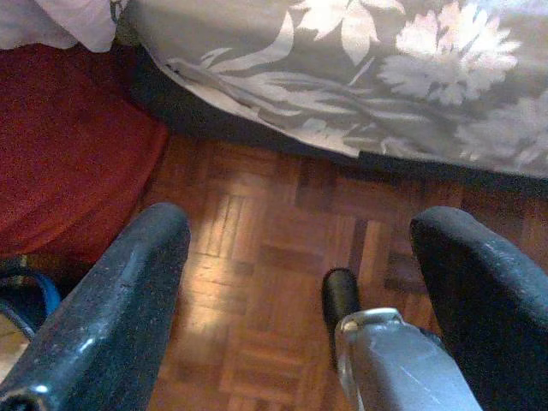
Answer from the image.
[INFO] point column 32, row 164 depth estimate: 0.429 metres.
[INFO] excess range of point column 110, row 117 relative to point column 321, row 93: 0.150 metres.
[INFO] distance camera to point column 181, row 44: 0.340 metres.
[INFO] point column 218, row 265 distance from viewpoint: 0.674 metres.
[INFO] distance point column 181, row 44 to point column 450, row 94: 0.267 metres.
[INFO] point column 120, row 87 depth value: 0.519 metres.
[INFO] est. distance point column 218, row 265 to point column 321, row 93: 0.416 metres.
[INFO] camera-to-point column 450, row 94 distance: 0.332 metres.
